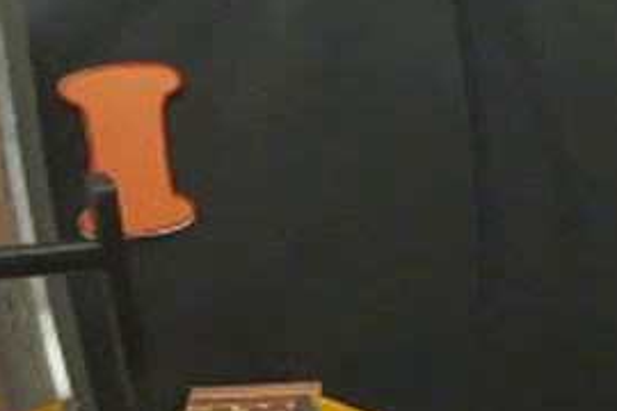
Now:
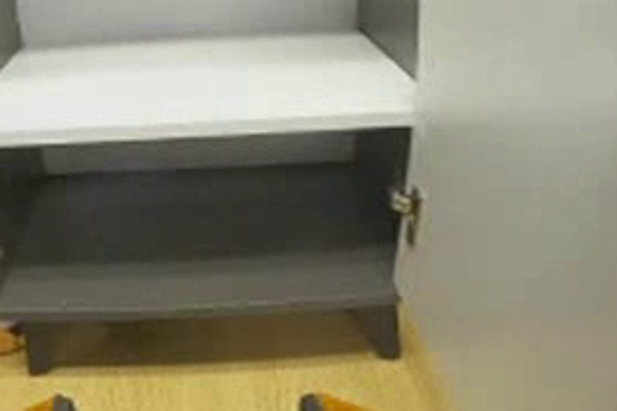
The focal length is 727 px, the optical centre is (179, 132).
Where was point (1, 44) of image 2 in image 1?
out of view
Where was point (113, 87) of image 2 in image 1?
out of view
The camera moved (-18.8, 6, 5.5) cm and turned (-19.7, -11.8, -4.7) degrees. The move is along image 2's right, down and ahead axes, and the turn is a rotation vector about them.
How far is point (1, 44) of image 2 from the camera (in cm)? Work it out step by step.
Same point in image 1: out of view, so can't triangulate
Depth by eye: about 78.3 cm
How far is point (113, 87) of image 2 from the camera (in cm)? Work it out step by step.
Same point in image 1: out of view, so can't triangulate
Depth by eye: about 70.3 cm
